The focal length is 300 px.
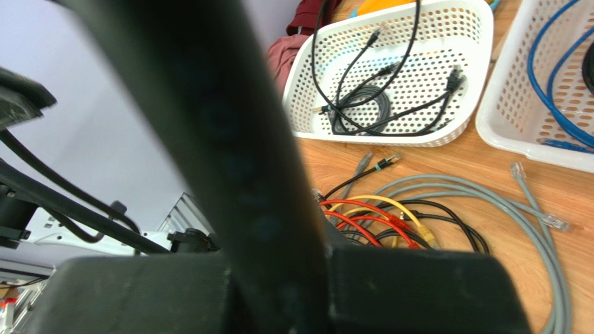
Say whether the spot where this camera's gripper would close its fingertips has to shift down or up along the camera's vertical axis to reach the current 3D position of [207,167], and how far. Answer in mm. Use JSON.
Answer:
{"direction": "up", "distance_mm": 17}

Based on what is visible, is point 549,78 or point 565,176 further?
point 549,78

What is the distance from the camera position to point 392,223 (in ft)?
1.417

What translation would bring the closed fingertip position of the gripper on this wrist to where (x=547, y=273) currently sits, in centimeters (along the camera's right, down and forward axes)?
(28.6, 10.3, 18.2)

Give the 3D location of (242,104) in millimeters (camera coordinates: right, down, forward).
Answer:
(-7, -9, 42)

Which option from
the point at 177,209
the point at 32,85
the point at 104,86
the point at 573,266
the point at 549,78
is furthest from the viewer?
the point at 177,209

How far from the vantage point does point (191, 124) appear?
0.041 meters

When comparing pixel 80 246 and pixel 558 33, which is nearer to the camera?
pixel 558 33

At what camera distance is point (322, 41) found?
0.622 metres

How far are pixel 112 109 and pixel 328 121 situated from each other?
1.604 ft

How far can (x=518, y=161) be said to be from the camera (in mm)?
399

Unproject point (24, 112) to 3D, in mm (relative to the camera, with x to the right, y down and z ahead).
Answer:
(-144, -28, 159)

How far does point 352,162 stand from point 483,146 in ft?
0.688

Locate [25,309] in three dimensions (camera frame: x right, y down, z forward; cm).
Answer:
(-94.8, 50.7, 105.1)

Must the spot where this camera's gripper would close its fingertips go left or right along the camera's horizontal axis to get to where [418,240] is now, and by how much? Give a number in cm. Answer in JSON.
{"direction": "right", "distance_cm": 17.4}

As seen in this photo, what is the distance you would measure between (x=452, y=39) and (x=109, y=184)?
79.6 centimetres

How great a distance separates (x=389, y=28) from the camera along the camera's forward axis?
537 millimetres

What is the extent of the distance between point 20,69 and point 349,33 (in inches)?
24.94

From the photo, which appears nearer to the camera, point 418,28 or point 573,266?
point 573,266

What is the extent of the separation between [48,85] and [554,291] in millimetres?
868

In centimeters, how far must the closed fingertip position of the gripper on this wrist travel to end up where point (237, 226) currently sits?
10.4

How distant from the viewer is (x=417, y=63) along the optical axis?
54.0 cm

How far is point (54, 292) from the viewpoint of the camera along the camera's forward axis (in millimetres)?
32

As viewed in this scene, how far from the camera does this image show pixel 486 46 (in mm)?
390

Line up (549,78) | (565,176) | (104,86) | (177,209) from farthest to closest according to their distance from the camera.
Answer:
(177,209) > (104,86) > (549,78) > (565,176)

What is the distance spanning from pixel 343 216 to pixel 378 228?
6.1 cm

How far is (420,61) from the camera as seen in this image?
1.763ft
